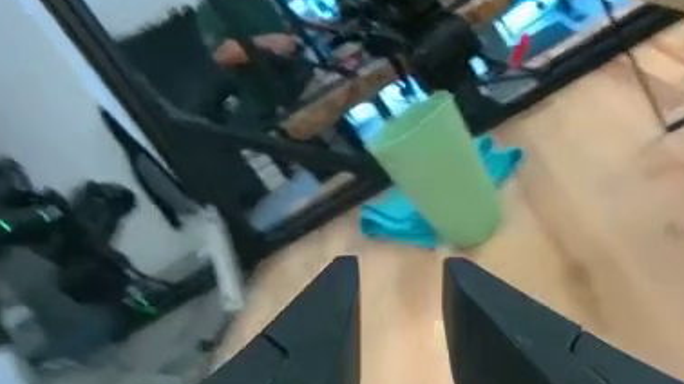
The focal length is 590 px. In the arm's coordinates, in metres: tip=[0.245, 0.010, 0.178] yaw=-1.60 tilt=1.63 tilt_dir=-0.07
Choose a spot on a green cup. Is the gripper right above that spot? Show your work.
Green cup: pixel (438, 174)
Going straight down, the gripper lands: below the image
Offset right in the image ≈ -0.003 m
Offset up in the image ≈ 0.374 m
Image right, in the arm's axes = (cos(yaw), sin(yaw)) = (cos(-1.60), sin(-1.60)) = (-0.029, -1.000)
Image up, in the arm's axes = (-sin(yaw), cos(yaw)) = (1.000, -0.029)
Move = offset right × image right + offset up × image up = -0.003 × (-0.029, -1.000) + 0.374 × (1.000, -0.029) = (0.374, -0.008) m
New position = tip + move = (0.245, 0.010) + (0.374, -0.008) = (0.619, 0.002) m
Distance to move = √(0.374² + (-0.008)²) = 0.374 m
Lined up (within 0.02 m)? 0.374 ≥ 0.02, so no
